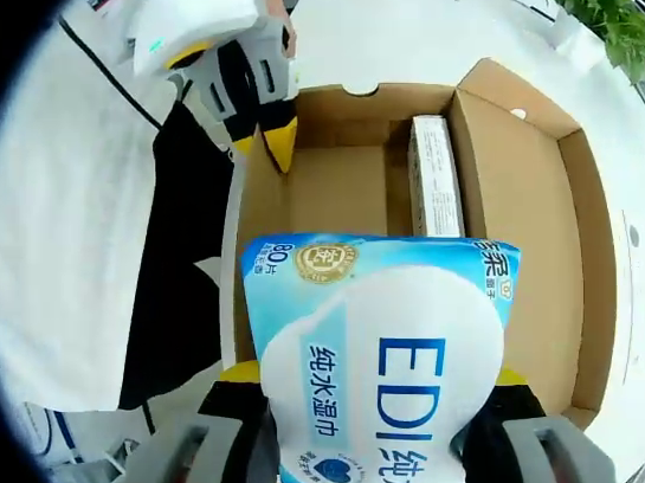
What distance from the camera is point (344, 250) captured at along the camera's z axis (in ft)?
0.253

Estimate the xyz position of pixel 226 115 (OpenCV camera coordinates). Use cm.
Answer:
(-7.8, -9.8, 16.9)

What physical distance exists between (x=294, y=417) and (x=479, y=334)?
0.063 metres

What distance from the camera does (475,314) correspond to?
5.6 cm

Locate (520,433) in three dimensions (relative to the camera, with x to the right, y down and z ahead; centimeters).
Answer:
(5.2, 5.4, 3.7)

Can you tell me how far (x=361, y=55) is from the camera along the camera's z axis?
288 millimetres

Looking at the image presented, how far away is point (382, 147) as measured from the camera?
24.2 centimetres

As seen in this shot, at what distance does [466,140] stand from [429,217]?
63 millimetres

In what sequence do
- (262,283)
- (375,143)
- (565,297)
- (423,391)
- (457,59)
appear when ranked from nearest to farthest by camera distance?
(423,391), (262,283), (565,297), (375,143), (457,59)

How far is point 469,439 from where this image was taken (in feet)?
0.170

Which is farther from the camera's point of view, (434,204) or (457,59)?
(457,59)

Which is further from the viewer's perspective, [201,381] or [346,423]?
[201,381]

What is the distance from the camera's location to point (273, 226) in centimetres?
21.3

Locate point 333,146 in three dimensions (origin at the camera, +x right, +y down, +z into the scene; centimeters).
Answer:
(0.9, -9.8, 24.4)

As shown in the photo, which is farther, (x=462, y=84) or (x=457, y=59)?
(x=457, y=59)

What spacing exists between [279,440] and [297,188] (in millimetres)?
221

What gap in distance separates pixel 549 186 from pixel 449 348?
0.657 feet

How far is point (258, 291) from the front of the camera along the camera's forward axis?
79mm

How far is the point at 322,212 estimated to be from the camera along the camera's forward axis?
240 millimetres

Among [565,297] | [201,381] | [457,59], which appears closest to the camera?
[565,297]

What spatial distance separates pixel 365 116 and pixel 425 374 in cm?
19.7

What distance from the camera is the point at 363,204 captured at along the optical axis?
23.5 cm

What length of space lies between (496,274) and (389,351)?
4.0cm
